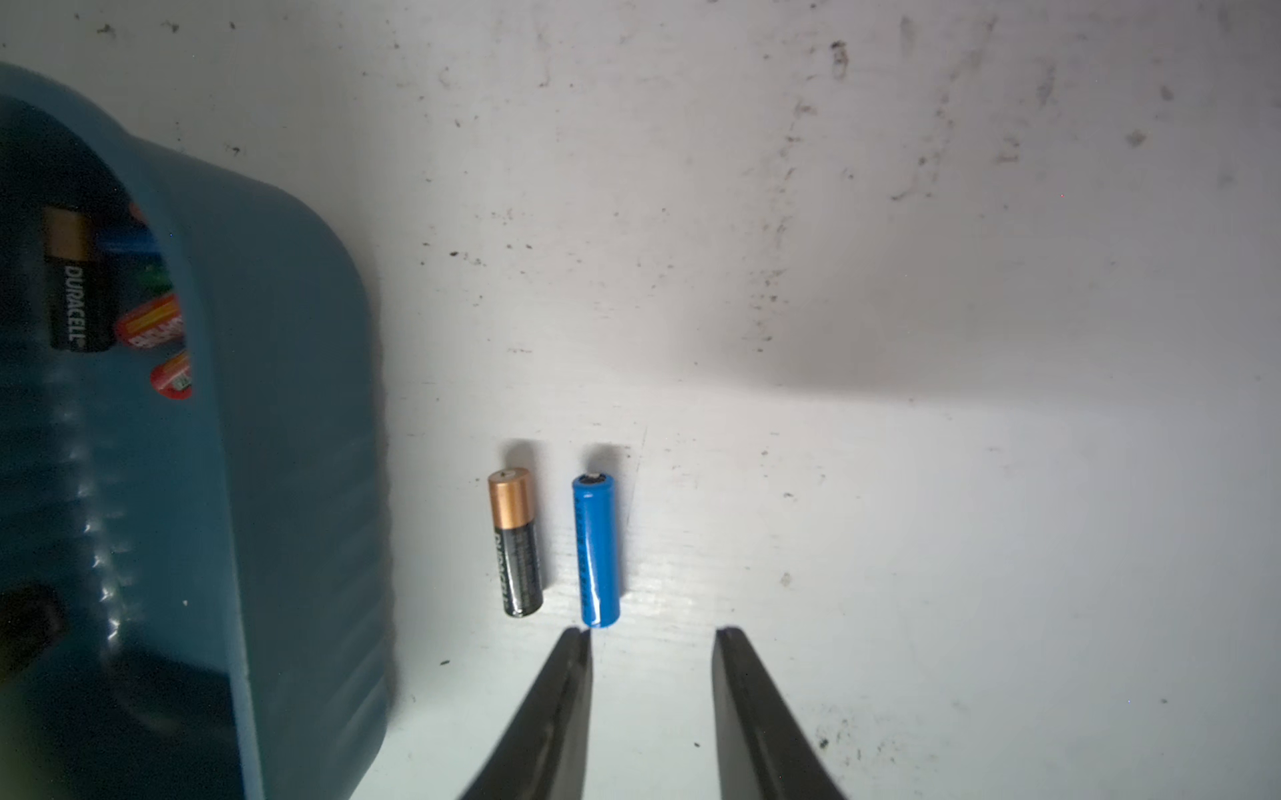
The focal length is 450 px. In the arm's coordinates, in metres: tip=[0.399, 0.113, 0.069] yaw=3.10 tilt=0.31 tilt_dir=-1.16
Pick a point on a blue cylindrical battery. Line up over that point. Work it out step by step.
Blue cylindrical battery: at (598, 551)
Going straight down, the gripper lands at: (667, 522)
Gap right in the image ≈ -0.022 m
Gap up in the image ≈ -0.006 m
Image right, in the arm's axes = (cos(yaw), sin(yaw)) = (cos(3.10), sin(3.10)) = (-0.999, 0.042)
Image up, in the arm's axes = (-sin(yaw), cos(yaw)) = (-0.042, -0.999)
Move = gap right × image right + gap up × image up = -0.022 × (-0.999, 0.042) + (-0.006) × (-0.042, -0.999) = (0.022, 0.005) m
New position = tip + move = (0.399, 0.113) + (0.022, 0.005) = (0.421, 0.118) m
Length of the move = √(0.022² + 0.005²) = 0.023 m
Lined up before moving (within 0.02 m)? 0.023 ≥ 0.02, so no
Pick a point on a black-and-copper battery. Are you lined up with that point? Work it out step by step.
Black-and-copper battery: at (516, 544)
Going straight down, the gripper lands at: (667, 522)
Gap right in the image ≈ -0.051 m
Gap up in the image ≈ -0.006 m
Image right, in the arm's axes = (cos(yaw), sin(yaw)) = (cos(3.10), sin(3.10)) = (-0.999, 0.042)
Image up, in the arm's axes = (-sin(yaw), cos(yaw)) = (-0.042, -0.999)
Move = gap right × image right + gap up × image up = -0.051 × (-0.999, 0.042) + (-0.006) × (-0.042, -0.999) = (0.051, 0.004) m
New position = tip + move = (0.399, 0.113) + (0.051, 0.004) = (0.450, 0.117) m
Length of the move = √(0.051² + 0.004²) = 0.051 m
Lined up (within 0.02 m)? 0.051 ≥ 0.02, so no
